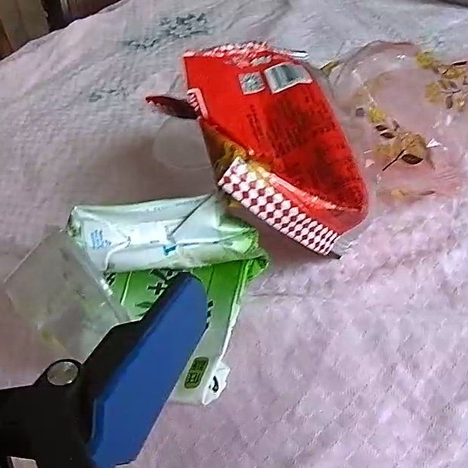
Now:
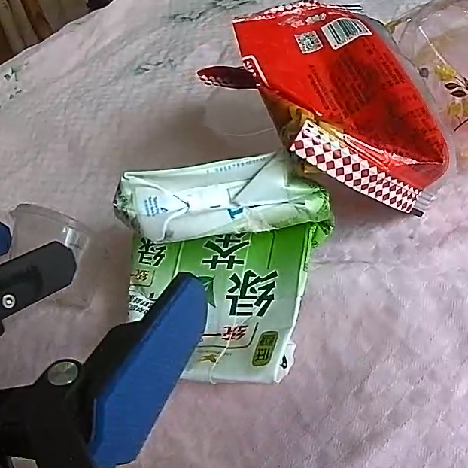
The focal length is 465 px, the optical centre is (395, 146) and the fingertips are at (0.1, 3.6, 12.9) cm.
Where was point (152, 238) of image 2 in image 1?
[97, 269]
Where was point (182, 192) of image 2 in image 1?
[125, 227]
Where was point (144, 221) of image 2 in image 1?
[90, 253]
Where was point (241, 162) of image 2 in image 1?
[178, 202]
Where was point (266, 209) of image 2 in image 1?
[197, 248]
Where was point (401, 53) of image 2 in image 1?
[335, 99]
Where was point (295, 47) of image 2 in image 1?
[238, 87]
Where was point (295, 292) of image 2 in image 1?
[227, 322]
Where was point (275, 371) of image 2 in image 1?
[204, 393]
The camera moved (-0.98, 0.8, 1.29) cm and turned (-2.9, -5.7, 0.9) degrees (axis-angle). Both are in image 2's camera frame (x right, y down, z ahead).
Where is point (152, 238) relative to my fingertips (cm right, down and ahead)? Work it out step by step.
Same point in image 1: (97, 269)
Lens distortion: too large to triangulate
Depth by eye ~ 13.4 cm
Right of the camera ~ -7.9 cm
Down from the camera ~ 3.0 cm
From the fingertips = (right, down, depth) - fingertips = (-7.9, 3.0, 13.4) - (0.1, 3.6, 12.9) = (-8.0, -0.6, 0.5) cm
Between the fingers? no
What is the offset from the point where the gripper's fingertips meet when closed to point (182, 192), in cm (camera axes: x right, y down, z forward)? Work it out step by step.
Same point in image 1: (125, 227)
Lens distortion: too large to triangulate
Depth by eye ~ 13.8 cm
Right of the camera ~ -6.9 cm
Down from the camera ~ 1.5 cm
From the fingertips = (right, down, depth) - fingertips = (-6.9, 1.5, 13.8) - (0.1, 3.6, 12.9) = (-7.0, -2.1, 0.9) cm
Between the fingers? no
